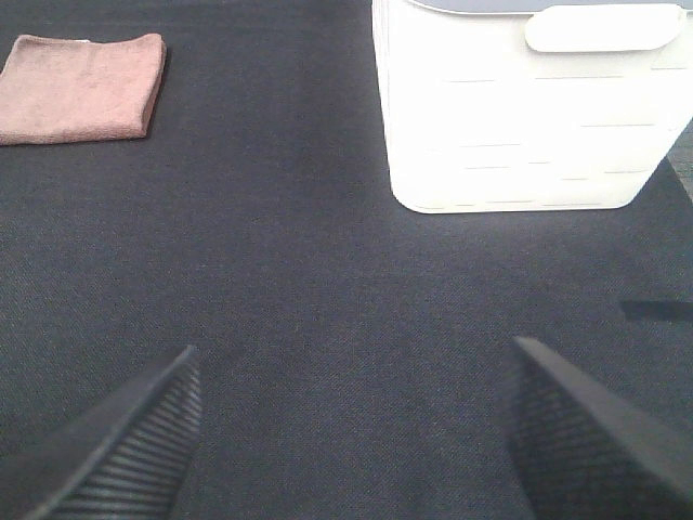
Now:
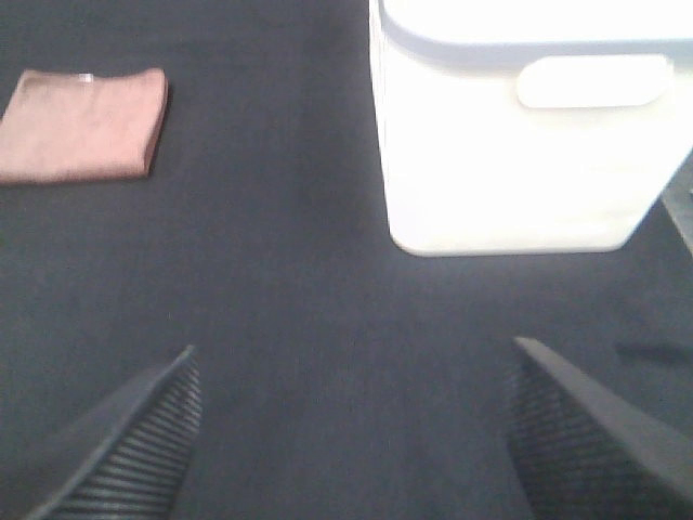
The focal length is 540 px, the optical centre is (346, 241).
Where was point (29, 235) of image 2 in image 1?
[26, 194]
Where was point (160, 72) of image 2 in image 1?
[158, 37]
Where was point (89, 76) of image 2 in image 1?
[85, 42]
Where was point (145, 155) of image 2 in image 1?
[143, 116]
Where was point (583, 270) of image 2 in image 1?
[588, 228]
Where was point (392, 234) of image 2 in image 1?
[394, 192]
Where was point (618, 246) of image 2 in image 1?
[624, 203]
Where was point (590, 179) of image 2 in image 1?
[597, 130]
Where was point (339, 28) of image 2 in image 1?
out of view
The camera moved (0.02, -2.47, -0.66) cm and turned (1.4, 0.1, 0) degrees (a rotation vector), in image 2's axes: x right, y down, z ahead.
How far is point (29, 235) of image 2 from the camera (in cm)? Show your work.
In image 1: (26, 194)
Lens distortion: small
With the camera's turn undone = (26, 194) rotated by (-1.4, -0.1, 0) degrees = (25, 207)
Parallax in y = 207 − 235 = -28 px
Pixels from centre = 207 − 241 = -34 px
Depth = (focal length × move down − pixels from centre × move ahead) / parallax = (540 × (-2.47) − (-34) × (-0.66)) / (-28) = (-1333.8 − 22.44) / (-28) = -1356.24 / (-28) = 48.4 cm
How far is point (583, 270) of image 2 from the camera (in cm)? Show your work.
In image 1: (588, 228)
Lens distortion: small
With the camera's turn undone = (588, 228) rotated by (-1.4, -0.1, 0) degrees = (587, 241)
Parallax in y = 241 − 270 = -29 px
Pixels from centre = 241 − 241 = 0 px
Depth = (focal length × move down − pixels from centre × move ahead) / parallax = (540 × (-2.47) − 0 × (-0.66)) / (-29) = (-1333.8 − 0) / (-29) = -1333.8 / (-29) = 46.0 cm
